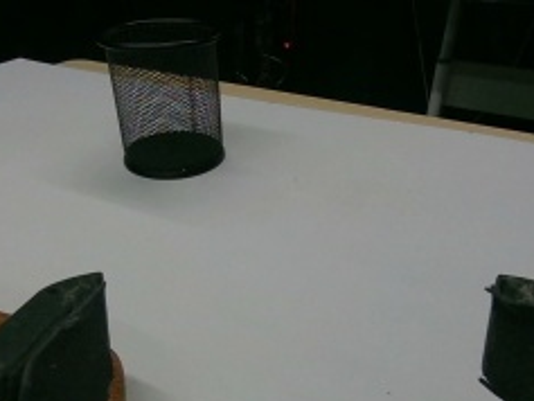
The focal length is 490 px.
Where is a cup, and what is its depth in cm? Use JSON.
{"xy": [161, 50], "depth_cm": 31.8}
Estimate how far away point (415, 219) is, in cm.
32.4
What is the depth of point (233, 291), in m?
0.267
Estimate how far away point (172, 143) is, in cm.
36.0
